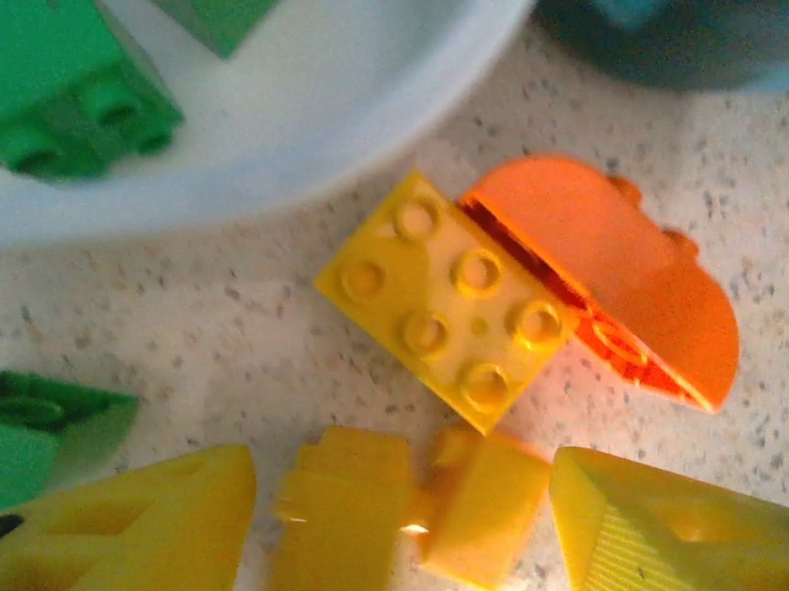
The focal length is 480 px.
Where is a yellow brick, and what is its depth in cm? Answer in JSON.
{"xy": [421, 277], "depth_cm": 9.7}
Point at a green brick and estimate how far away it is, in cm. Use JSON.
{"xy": [86, 101], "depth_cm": 8.0}
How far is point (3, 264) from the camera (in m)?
0.108
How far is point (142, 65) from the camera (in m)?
0.091
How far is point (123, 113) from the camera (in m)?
0.087
